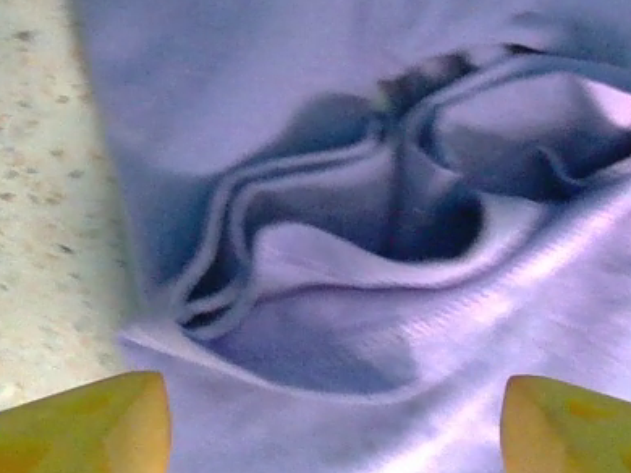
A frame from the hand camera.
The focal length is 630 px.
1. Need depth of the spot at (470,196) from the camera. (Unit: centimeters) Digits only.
17.5
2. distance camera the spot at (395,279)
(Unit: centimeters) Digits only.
16.7
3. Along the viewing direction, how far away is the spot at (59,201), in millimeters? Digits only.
158
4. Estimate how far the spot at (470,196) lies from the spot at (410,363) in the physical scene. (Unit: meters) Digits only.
0.050
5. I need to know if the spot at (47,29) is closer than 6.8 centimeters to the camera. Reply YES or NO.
NO.
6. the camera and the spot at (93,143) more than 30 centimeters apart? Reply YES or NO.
NO.
